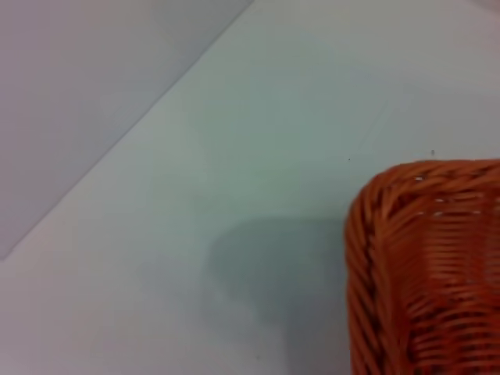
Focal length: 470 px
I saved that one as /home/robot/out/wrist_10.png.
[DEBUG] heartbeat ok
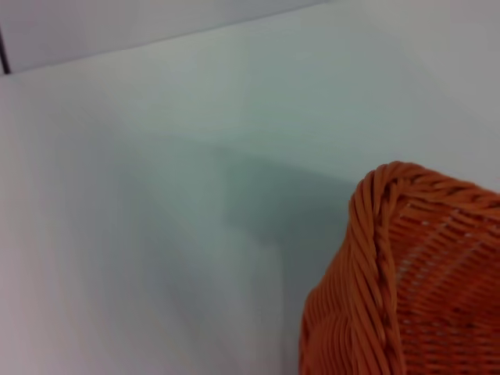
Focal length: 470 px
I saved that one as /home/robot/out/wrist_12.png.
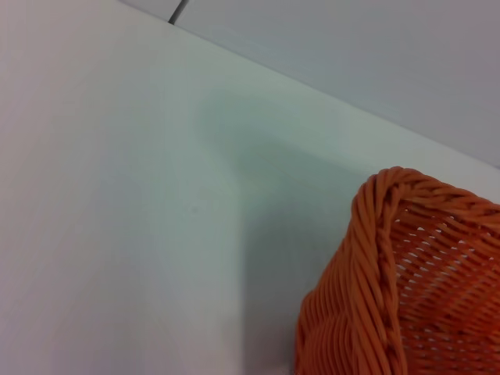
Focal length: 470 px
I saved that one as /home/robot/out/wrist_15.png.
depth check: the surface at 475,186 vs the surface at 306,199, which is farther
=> The surface at 475,186
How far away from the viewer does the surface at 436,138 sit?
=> 18.9 in
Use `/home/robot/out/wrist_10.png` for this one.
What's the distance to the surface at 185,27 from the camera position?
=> 13.8 in
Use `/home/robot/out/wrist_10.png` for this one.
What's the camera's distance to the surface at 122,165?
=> 14.0 in
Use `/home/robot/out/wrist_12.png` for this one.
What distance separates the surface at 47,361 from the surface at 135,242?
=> 3.2 in
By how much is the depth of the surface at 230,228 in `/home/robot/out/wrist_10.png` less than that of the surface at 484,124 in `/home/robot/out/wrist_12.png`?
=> 3.9 in
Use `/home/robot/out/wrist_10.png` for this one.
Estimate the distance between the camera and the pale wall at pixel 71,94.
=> 11.8 in
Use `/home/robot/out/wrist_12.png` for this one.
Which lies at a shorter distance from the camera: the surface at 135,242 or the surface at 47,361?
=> The surface at 47,361
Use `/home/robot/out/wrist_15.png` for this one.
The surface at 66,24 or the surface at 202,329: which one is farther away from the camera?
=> The surface at 66,24
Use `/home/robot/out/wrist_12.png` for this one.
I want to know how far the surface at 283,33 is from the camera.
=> 15.9 in
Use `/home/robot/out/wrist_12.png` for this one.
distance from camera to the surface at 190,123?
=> 13.5 in
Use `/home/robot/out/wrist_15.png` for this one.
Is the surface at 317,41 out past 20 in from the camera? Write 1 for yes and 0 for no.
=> 0
